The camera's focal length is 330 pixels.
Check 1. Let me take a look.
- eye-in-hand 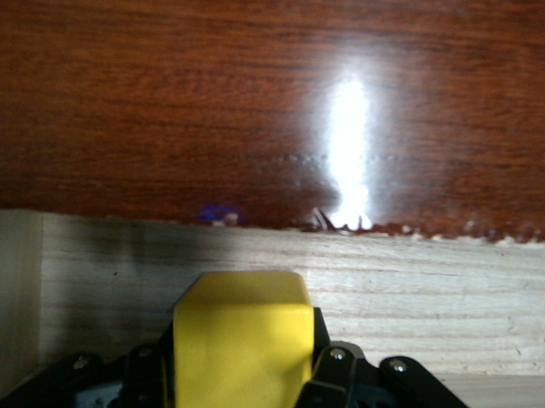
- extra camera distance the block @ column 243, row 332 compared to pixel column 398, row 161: 32 mm
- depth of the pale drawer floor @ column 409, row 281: 174 mm
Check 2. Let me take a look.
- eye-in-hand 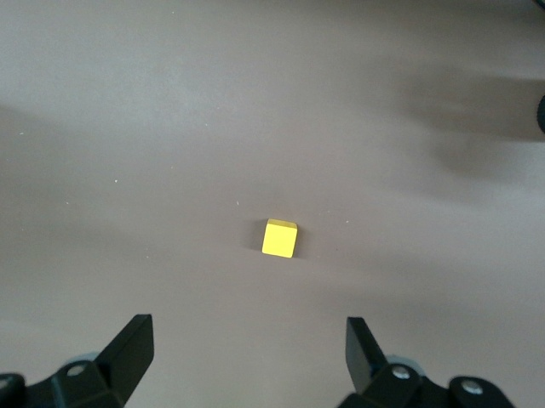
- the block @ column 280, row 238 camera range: 530 mm
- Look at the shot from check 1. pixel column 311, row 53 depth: 80 mm
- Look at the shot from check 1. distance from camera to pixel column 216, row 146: 78 mm
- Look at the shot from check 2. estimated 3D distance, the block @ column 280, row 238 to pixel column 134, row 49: 399 mm
